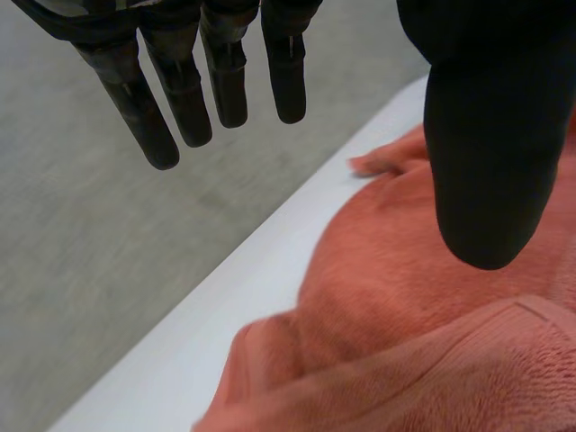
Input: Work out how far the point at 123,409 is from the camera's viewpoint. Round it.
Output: Roughly 44cm from the viewpoint.
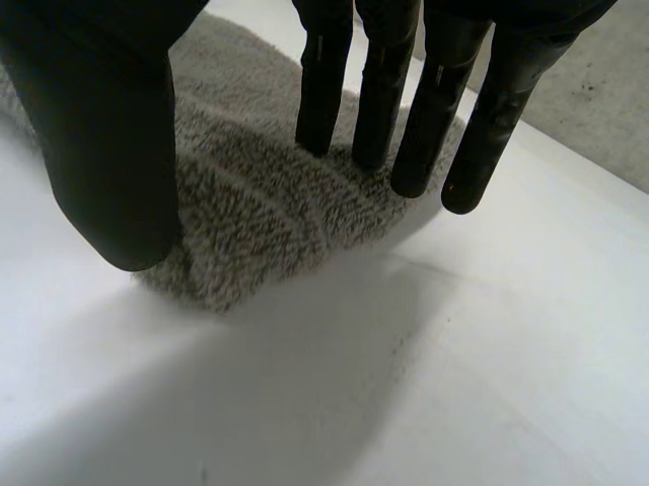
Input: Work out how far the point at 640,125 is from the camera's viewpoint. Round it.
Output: Roughly 52cm from the viewpoint.
